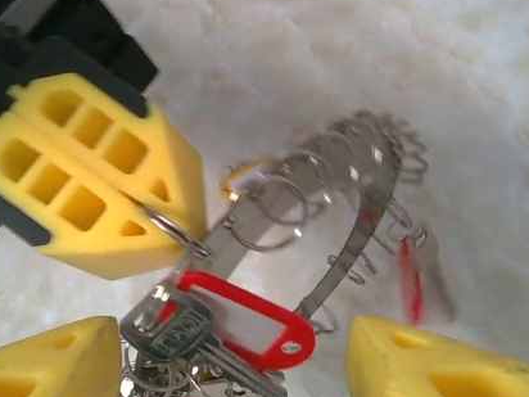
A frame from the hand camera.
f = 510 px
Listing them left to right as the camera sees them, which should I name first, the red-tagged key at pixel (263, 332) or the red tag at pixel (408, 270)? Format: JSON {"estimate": "the red-tagged key"}
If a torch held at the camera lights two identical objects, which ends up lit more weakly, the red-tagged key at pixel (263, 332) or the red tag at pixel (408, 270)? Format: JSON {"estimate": "the red tag"}
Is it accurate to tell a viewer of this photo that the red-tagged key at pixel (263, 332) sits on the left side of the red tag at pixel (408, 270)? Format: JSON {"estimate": "yes"}
